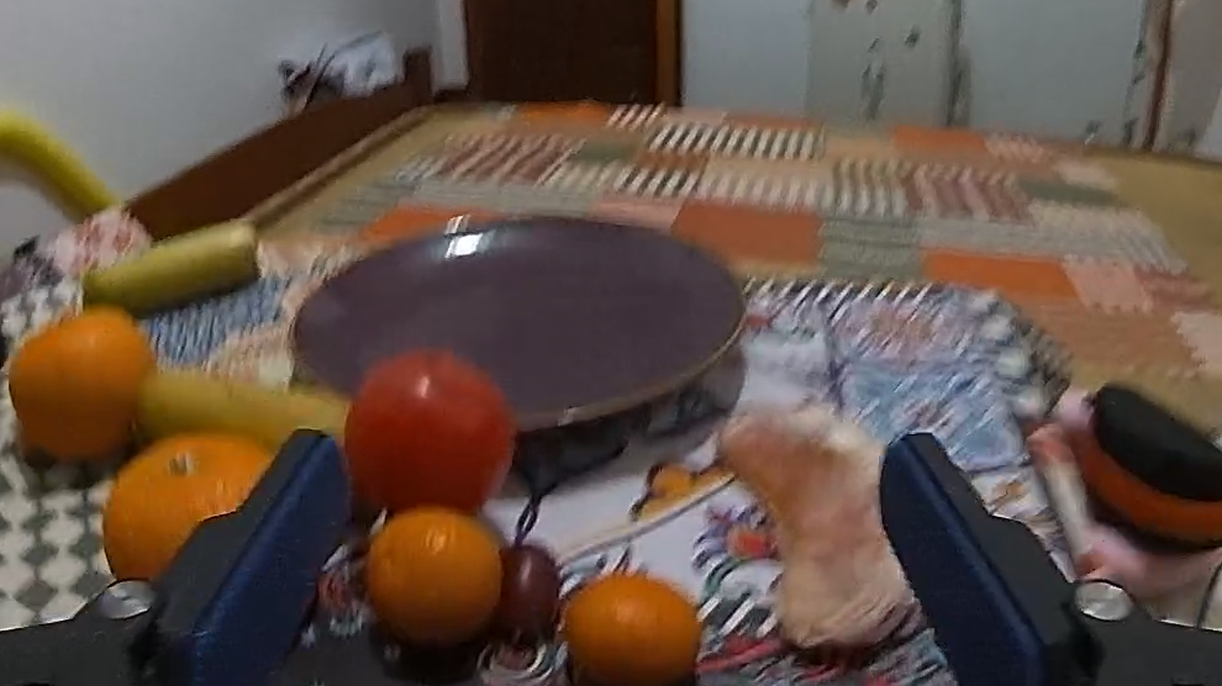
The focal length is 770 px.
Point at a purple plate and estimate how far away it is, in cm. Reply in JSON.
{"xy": [585, 316], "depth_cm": 34.5}
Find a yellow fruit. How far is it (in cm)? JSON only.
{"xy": [627, 628], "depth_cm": 16.5}
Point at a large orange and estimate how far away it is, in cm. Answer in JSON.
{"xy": [78, 373], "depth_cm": 23.4}
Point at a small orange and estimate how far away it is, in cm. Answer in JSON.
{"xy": [188, 478], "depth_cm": 17.7}
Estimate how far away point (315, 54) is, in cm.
215.7
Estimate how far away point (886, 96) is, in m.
1.755
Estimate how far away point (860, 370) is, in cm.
30.9
